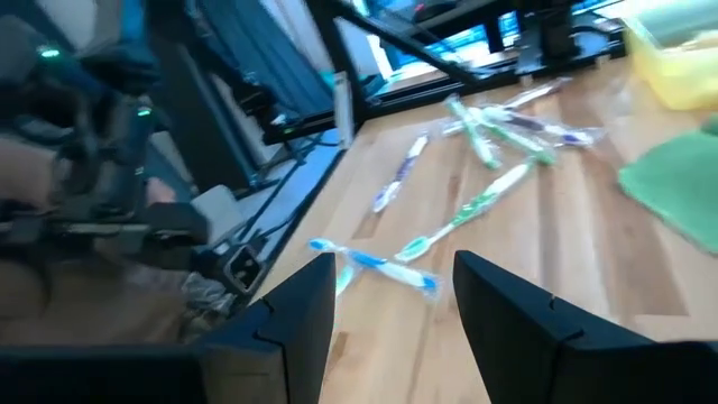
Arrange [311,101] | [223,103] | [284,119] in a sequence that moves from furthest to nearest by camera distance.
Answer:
[311,101] → [223,103] → [284,119]

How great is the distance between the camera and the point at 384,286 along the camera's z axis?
1.185 ft

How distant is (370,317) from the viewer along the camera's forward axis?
33.7 centimetres

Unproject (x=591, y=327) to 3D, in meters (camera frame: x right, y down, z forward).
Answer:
(0.038, 0.021, 0.061)

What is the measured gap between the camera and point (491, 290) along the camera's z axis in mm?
80

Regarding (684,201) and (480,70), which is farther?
(480,70)

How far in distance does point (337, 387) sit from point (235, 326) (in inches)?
10.41

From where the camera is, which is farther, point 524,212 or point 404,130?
point 404,130

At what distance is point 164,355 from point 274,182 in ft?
9.109

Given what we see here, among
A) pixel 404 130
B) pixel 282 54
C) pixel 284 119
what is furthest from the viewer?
pixel 282 54

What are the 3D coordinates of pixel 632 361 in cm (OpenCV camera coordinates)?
(3.3, 2.0, 4.4)

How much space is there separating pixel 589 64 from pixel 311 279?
0.617m

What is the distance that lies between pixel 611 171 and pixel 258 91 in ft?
2.169

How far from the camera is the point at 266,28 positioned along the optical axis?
2.879 metres

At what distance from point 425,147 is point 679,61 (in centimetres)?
30.0

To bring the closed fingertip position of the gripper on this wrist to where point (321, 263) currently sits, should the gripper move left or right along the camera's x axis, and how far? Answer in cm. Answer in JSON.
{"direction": "left", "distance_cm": 2.2}

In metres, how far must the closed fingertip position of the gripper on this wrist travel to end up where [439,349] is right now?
0.207

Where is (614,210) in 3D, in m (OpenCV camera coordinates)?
(0.222, 0.008, 0.323)

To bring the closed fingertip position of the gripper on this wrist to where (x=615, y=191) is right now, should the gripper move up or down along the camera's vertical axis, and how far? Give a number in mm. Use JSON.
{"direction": "up", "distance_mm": 28}

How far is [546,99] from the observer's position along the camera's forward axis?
521 millimetres

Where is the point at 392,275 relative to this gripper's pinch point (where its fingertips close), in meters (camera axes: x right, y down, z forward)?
(0.015, 0.055, 0.253)

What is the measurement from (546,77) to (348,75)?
34.2 centimetres

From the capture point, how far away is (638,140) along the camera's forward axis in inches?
14.96

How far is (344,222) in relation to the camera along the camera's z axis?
478 millimetres

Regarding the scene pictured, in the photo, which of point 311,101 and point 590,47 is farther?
point 311,101

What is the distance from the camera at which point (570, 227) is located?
328 millimetres

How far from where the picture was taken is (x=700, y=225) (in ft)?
0.907
